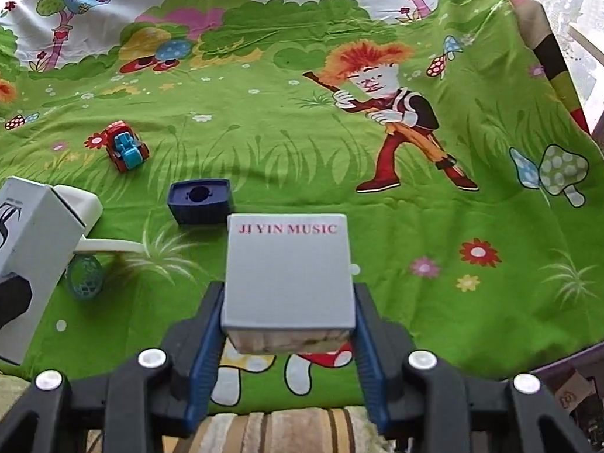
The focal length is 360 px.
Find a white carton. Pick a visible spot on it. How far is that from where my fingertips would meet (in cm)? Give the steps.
Where the fingertips would meet: at (292, 296), depth ≈ 12.9 cm
White carton: at (288, 270), depth ≈ 10.8 cm
Forward = object depth − fingertip depth = 10.8 − 12.9 = -2.1 cm
Right of the fingertips ≈ -0.1 cm
Down from the fingertips ≈ -1.4 cm
Total distance = √(forward² + right² + down²) = √((-2.1)² + (-0.1)² + (-1.4)²) = 2.5 cm
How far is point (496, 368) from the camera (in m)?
0.190
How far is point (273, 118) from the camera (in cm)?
38.1
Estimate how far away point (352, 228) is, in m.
0.280
